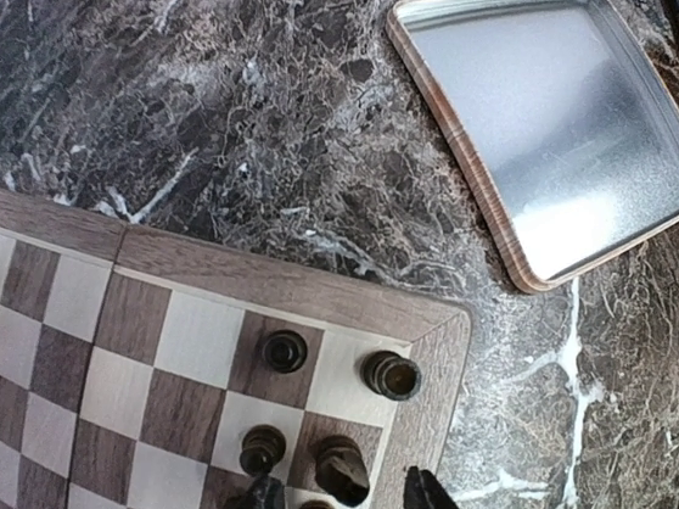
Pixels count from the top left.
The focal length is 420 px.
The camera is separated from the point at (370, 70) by twenty centimetres.
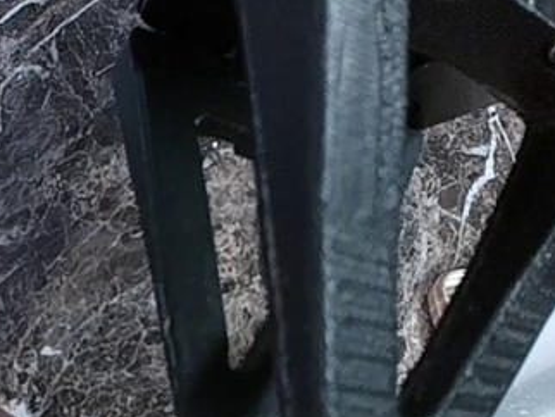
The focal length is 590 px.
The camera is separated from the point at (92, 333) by twenty-five centimetres.
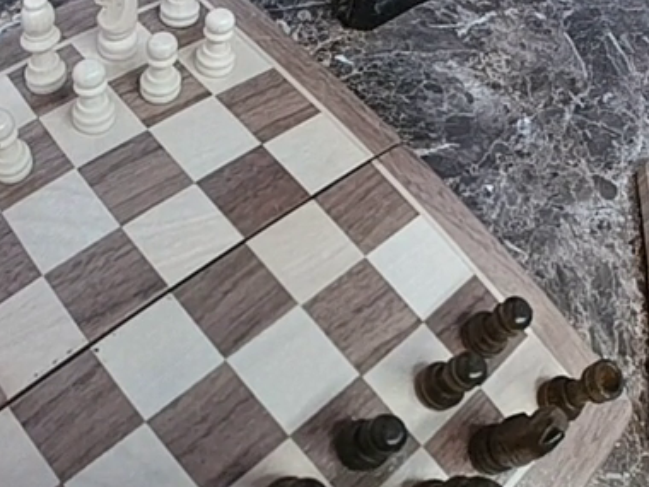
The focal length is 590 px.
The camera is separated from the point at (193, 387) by seventeen centimetres.
